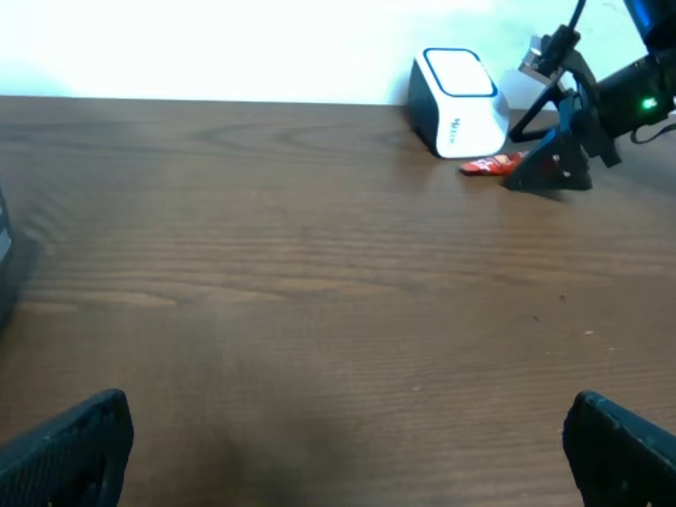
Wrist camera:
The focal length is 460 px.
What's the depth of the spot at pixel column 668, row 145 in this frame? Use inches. approximately 23.9in
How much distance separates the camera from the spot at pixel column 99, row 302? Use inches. approximately 12.1in
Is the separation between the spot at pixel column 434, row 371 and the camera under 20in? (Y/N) Y
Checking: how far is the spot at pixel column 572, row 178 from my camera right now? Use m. approximately 0.430m
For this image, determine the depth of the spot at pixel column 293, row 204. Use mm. approximately 417mm
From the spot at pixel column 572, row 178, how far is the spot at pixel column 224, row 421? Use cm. approximately 37.4cm
